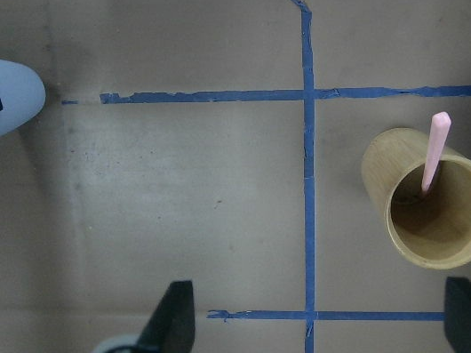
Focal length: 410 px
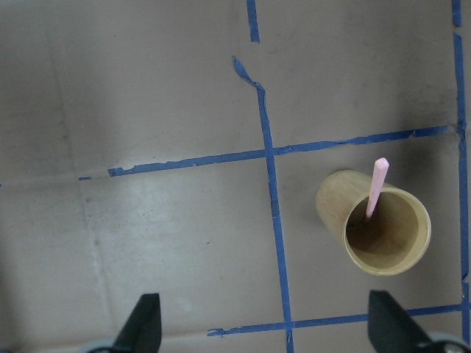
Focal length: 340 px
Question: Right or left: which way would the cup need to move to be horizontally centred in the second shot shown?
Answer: left

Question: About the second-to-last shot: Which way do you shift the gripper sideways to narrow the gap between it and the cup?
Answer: right

